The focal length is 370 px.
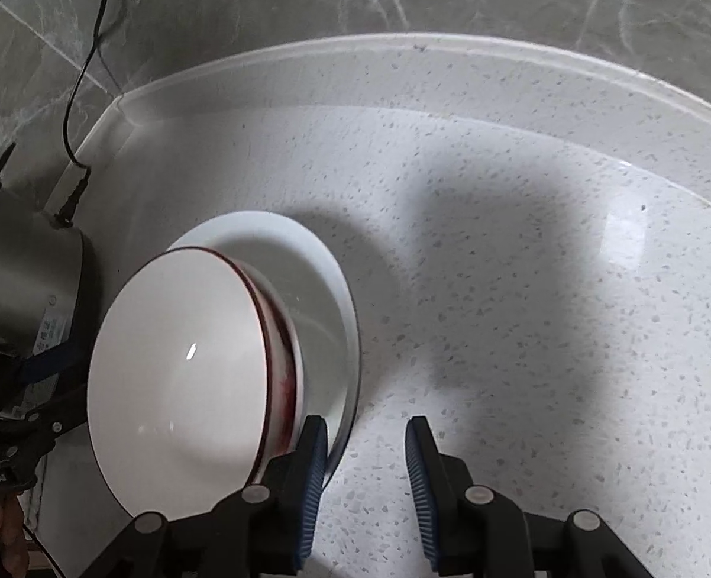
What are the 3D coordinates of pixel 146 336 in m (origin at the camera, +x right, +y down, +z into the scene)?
(-0.107, 0.021, 0.164)

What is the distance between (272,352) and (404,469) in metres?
0.09

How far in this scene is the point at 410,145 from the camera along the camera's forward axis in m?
0.23

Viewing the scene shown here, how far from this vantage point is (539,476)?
0.14 meters

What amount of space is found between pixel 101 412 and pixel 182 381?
0.159 feet

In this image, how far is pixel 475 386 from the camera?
163mm

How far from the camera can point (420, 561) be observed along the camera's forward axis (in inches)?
5.40

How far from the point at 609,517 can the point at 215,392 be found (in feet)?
0.67

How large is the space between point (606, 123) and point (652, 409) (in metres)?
0.16

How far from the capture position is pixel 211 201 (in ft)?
0.94

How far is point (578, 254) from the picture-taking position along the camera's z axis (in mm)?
166

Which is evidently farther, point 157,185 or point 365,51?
point 157,185

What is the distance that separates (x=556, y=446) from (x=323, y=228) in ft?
0.60

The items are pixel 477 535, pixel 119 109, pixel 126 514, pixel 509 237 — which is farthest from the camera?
pixel 119 109

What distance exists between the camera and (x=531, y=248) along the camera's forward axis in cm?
17.7

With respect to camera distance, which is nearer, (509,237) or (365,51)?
(509,237)

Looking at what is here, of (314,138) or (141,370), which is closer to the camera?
(141,370)

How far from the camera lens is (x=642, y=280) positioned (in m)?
0.15

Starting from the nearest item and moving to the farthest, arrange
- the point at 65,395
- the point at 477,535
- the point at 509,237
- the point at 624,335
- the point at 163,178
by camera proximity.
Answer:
the point at 477,535 → the point at 624,335 → the point at 509,237 → the point at 65,395 → the point at 163,178

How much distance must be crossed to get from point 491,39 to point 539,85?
0.04 metres

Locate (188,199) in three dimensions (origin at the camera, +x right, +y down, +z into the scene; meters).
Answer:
(-0.153, -0.087, 0.304)

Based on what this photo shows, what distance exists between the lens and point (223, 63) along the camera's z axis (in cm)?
27.6

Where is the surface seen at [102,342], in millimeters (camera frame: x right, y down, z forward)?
(-133, 23, 155)
